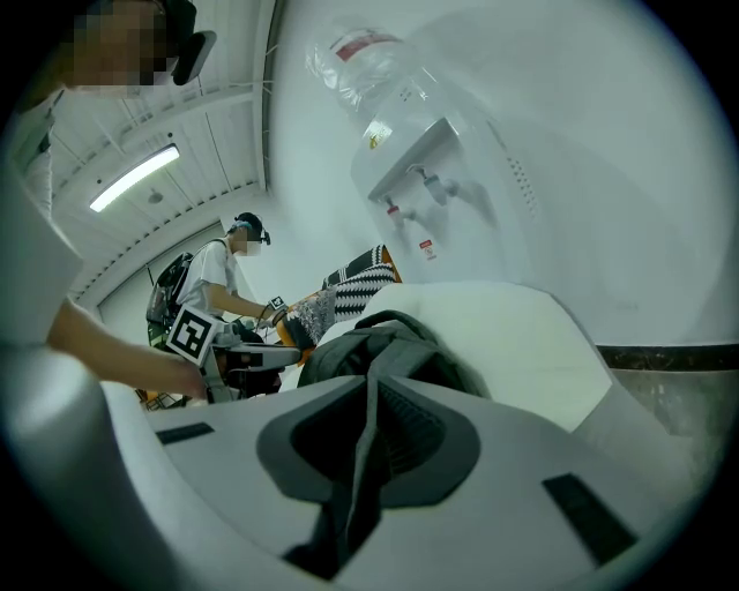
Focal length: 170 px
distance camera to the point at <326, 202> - 1.33 meters
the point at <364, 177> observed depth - 0.36 meters
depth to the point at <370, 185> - 0.36 meters
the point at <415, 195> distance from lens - 0.31 meters
